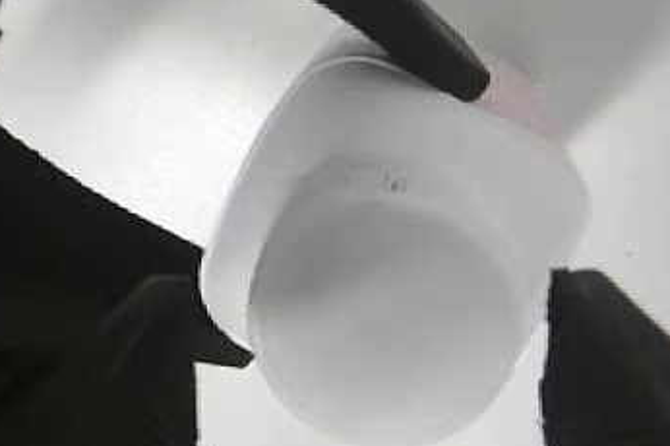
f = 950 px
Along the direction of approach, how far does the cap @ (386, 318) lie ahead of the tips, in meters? ~0.010m
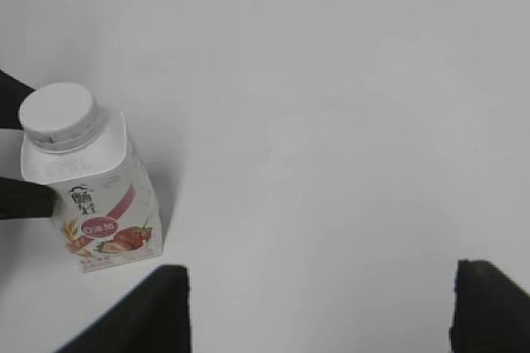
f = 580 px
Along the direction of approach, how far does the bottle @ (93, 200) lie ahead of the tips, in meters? ~0.197m
